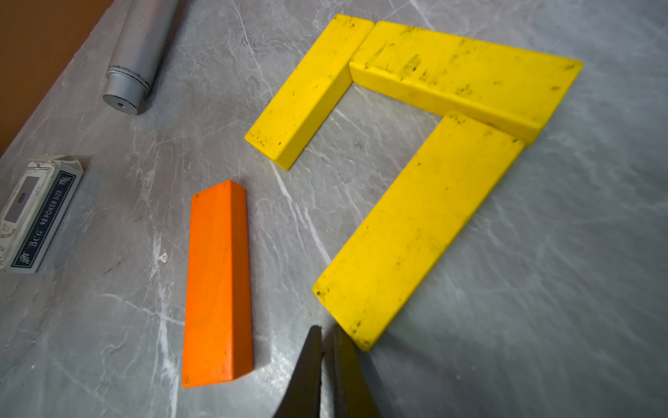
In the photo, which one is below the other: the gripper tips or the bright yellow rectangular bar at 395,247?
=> The gripper tips
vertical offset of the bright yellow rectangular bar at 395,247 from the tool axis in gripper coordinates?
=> Up by 0.033 metres
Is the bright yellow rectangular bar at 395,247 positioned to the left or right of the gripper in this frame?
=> Right
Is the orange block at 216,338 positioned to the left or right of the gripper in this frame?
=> Left
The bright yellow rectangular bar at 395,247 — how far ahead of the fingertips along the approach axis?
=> 0.012 metres
